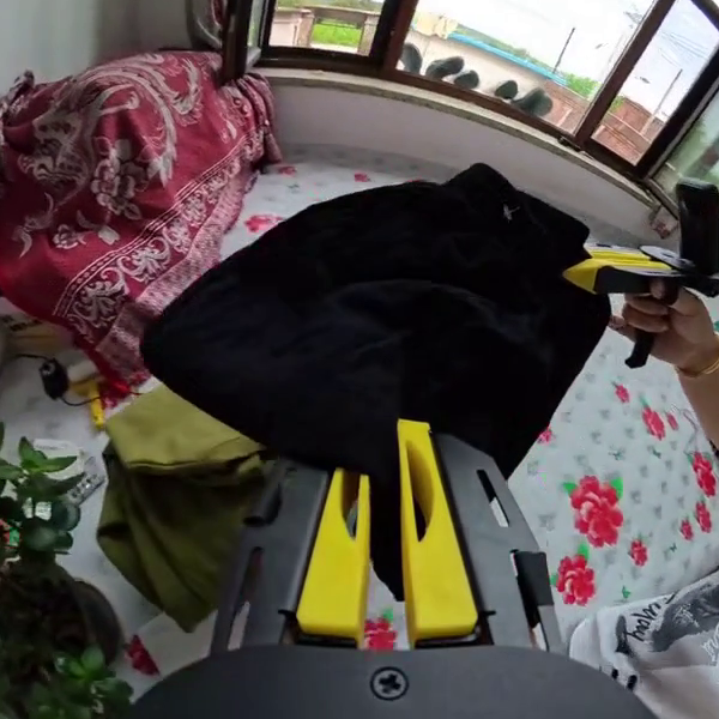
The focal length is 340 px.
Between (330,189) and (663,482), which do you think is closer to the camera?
(663,482)

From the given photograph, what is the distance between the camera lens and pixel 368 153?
1529 millimetres

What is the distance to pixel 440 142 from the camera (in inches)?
58.03

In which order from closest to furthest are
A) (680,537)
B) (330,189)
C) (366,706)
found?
(366,706) → (680,537) → (330,189)

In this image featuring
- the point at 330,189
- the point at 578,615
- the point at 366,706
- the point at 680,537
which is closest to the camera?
the point at 366,706

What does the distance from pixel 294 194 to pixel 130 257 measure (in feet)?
2.485

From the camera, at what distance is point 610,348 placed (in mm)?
1073

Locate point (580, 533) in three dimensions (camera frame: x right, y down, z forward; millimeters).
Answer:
(533, 403, 623)

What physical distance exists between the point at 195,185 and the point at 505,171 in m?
1.496

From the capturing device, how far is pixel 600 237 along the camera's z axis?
169.4cm

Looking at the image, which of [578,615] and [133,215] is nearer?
[578,615]

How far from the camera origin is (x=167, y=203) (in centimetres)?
71.2

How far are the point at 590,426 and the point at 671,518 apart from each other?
439 millimetres

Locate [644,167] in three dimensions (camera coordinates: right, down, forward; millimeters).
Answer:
(1814, -1413, 1580)

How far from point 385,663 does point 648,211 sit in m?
2.645

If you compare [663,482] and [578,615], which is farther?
[663,482]

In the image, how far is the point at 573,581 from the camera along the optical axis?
549mm

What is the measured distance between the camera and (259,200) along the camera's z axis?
1.189m

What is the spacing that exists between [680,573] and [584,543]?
0.460 m

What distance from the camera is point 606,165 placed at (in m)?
1.590

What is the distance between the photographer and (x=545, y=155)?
1.452 m

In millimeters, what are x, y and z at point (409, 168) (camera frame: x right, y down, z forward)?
(219, -948, 1537)

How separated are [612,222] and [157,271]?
7.933ft
